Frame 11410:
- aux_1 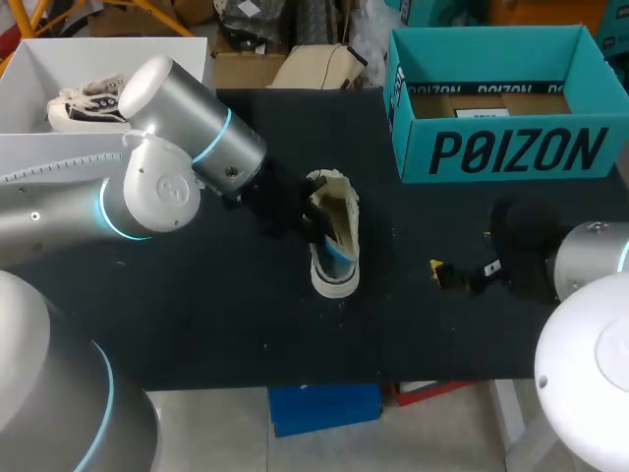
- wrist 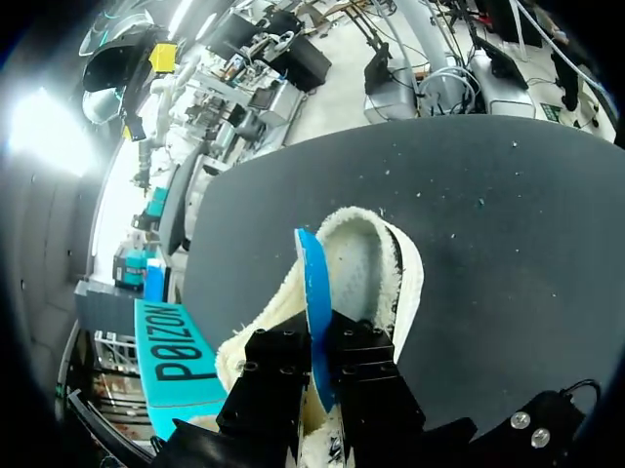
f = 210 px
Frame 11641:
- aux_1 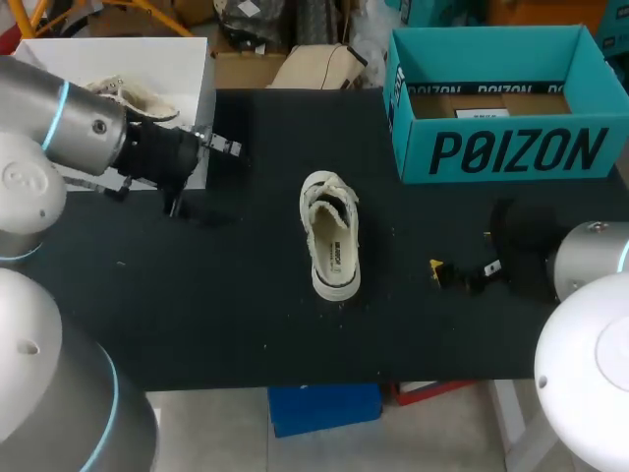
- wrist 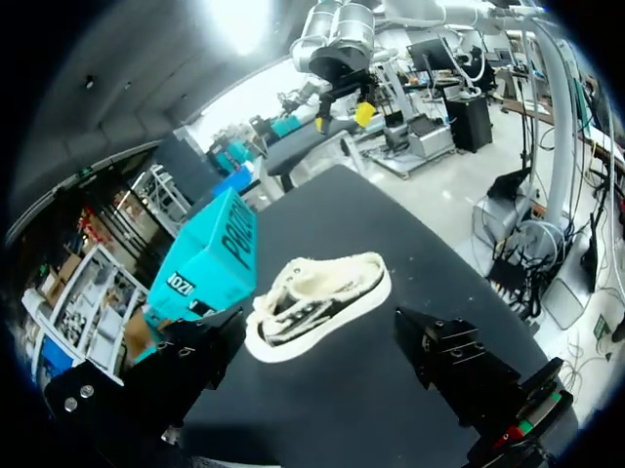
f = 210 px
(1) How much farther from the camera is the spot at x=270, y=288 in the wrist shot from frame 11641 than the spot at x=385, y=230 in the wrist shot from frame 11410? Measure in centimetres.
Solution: 33.0 centimeters
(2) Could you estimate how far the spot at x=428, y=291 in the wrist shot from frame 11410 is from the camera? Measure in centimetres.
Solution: roughly 13.1 centimeters
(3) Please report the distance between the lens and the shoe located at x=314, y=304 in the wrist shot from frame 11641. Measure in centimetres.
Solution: roughly 24.5 centimeters
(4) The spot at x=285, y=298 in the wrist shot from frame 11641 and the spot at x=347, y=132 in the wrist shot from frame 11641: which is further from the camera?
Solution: the spot at x=347, y=132 in the wrist shot from frame 11641
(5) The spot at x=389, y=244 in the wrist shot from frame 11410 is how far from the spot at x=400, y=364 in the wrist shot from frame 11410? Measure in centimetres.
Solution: roughly 9.7 centimeters
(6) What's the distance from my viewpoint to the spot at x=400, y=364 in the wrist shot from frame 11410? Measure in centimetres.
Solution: roughly 12.8 centimeters
